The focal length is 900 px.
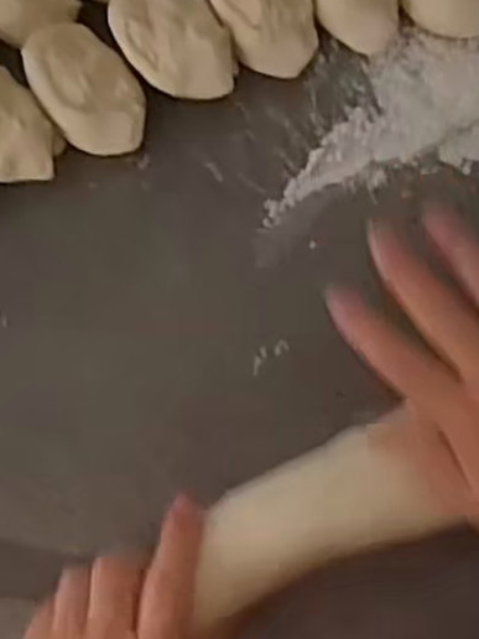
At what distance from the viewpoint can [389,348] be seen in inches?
17.68

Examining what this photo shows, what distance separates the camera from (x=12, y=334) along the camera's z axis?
1.746 feet

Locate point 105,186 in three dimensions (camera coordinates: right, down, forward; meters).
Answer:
(-0.075, -0.074, 0.528)

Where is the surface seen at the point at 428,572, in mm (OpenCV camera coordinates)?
(102, 136, 469)

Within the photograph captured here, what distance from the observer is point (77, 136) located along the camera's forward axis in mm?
509

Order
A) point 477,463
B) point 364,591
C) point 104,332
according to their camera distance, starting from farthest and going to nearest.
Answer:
point 104,332 > point 364,591 > point 477,463

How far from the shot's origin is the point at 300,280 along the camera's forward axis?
51.1cm

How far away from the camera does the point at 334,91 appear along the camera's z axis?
51.4 centimetres

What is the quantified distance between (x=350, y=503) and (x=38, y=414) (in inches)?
7.75

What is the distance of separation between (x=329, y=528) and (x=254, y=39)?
257 millimetres

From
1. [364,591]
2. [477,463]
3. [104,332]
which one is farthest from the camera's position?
[104,332]

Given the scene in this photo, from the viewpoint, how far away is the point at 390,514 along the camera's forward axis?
0.428 metres

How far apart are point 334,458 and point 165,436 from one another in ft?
0.370

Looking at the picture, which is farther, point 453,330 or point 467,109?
point 467,109

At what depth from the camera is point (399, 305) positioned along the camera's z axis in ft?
1.481

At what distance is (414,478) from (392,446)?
0.064 ft

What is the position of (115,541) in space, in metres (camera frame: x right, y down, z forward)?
(-0.071, 0.127, 0.504)

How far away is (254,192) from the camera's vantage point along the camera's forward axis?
51.7 cm

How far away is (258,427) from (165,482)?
6.1 cm

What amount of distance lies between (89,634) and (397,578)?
0.165 meters

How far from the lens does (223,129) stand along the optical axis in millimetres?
521

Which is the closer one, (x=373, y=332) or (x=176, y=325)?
(x=373, y=332)
